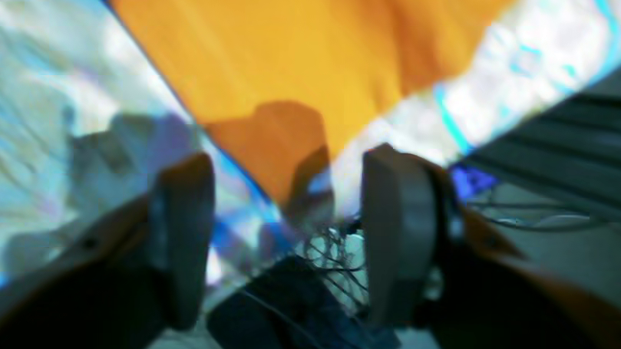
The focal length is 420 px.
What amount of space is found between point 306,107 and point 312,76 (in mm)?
11

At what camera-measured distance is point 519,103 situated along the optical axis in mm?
181

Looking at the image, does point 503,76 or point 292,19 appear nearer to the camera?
point 292,19

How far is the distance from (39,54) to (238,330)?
0.92m

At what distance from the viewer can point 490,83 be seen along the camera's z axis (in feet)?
0.57

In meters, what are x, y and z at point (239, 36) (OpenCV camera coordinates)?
(-0.023, -0.044, 0.138)

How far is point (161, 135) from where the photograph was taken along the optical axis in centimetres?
13.8

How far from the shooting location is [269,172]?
153 mm

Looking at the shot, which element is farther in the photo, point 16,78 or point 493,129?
point 493,129

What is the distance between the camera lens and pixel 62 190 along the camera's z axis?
5.28 inches

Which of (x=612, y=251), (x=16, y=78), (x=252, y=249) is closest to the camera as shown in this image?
(x=16, y=78)

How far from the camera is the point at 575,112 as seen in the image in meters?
0.28

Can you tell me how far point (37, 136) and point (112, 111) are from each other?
24 mm

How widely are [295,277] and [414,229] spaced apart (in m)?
0.89

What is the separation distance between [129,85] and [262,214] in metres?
0.06

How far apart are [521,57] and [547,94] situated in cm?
2.3

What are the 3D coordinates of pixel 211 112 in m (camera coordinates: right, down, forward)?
(-0.033, -0.021, 0.141)

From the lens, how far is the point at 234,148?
0.482ft

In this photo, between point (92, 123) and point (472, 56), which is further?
point (472, 56)

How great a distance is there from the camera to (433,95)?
0.17 meters

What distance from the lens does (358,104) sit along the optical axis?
0.16 m

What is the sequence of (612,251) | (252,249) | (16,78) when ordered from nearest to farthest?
(16,78) → (252,249) → (612,251)

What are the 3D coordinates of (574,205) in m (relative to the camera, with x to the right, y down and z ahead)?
(0.183, 0.022, 0.291)
